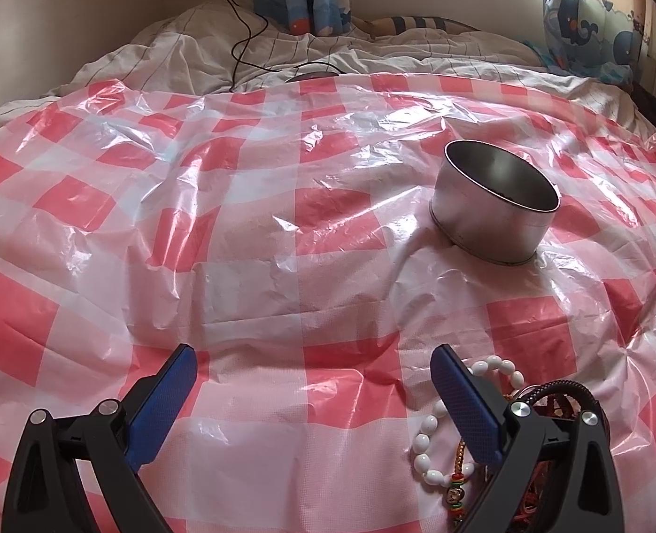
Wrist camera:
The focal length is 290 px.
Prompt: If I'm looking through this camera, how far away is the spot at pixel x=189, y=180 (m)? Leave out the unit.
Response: 0.227

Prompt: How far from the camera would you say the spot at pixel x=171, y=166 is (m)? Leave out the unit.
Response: 0.249

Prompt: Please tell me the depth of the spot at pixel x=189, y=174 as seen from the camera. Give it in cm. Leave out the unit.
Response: 23.1

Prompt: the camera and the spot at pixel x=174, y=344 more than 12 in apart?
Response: No

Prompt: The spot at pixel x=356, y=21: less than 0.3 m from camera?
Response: No

